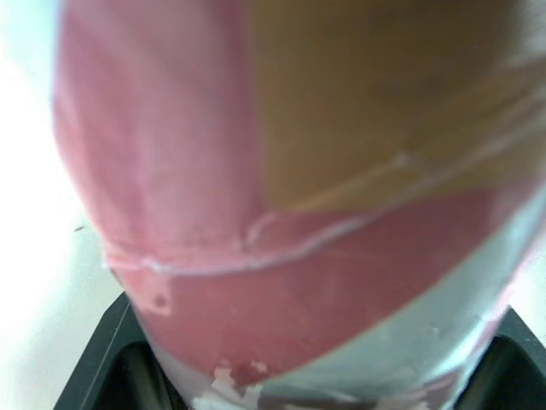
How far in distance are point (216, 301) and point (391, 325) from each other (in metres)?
0.032

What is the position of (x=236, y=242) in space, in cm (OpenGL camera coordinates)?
(-1.1, -1.1, -9.9)

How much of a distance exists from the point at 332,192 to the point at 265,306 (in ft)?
0.167

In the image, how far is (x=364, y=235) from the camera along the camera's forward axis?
7.2 cm

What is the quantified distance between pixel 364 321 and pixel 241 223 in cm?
5.6

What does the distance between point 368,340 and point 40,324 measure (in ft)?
0.398

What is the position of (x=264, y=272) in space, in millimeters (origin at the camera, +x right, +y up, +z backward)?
(-2, -14, -71)

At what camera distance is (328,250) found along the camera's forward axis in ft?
0.235

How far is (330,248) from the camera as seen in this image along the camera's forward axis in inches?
2.85

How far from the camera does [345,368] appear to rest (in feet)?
0.256

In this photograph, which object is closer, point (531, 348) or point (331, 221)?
point (531, 348)

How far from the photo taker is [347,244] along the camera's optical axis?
0.235 ft

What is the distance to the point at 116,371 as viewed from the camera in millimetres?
61

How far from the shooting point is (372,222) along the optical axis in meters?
0.075

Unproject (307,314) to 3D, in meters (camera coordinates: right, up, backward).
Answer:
(0.005, -0.018, -0.054)

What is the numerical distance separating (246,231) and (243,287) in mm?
33

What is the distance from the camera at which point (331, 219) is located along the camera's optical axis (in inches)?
3.39

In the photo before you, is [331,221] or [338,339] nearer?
[338,339]

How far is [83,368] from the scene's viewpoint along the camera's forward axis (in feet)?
0.201

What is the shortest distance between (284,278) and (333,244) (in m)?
0.013
